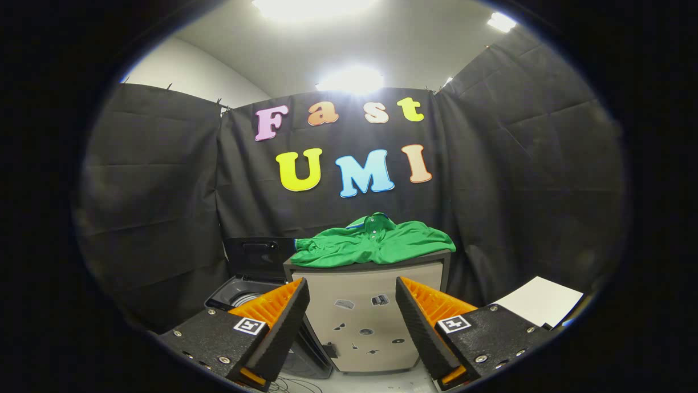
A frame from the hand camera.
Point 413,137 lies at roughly 1223 mm from the camera.
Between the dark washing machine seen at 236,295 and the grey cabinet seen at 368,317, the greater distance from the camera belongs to the dark washing machine.
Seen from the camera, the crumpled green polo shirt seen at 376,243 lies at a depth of 459 mm.
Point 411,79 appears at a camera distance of 2434 mm.
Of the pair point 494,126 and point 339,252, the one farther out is point 494,126.
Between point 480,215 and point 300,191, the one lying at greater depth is point 300,191.
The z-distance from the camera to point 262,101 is 1224 mm.
